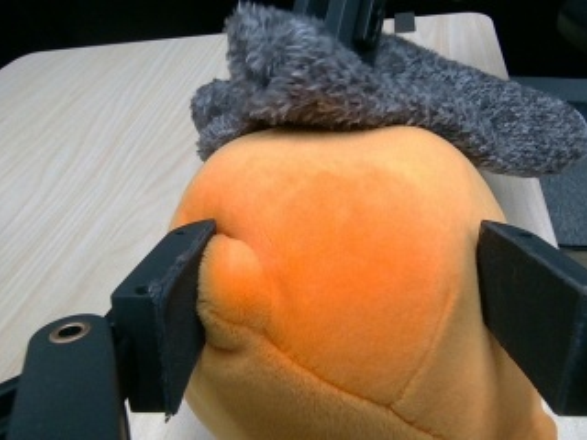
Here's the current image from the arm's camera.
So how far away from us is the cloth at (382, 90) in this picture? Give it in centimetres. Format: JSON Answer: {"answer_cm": 11.8}
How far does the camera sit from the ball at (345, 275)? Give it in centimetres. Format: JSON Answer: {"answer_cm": 7.8}
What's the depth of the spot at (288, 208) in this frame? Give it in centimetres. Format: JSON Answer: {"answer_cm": 8.4}
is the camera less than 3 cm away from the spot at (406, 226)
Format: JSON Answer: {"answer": false}
